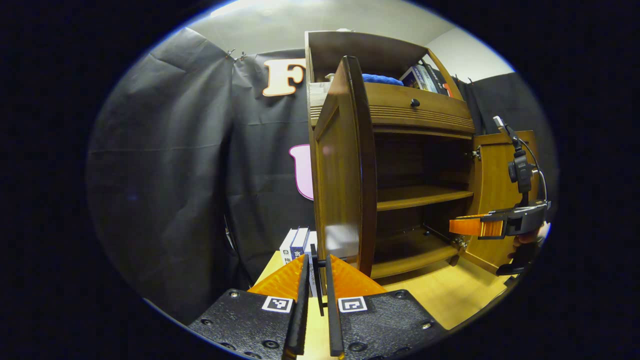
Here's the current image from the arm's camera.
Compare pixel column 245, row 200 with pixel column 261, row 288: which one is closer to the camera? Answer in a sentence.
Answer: Pixel column 261, row 288 is nearer.
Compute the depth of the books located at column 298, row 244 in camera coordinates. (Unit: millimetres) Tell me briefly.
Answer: Looks like 408 mm.
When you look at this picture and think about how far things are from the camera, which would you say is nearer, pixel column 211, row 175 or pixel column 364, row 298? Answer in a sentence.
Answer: Pixel column 364, row 298 is closer to the camera.
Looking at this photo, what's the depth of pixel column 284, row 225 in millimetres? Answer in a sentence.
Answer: Its depth is about 739 mm.
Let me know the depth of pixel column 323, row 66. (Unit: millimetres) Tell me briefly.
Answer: About 622 mm.
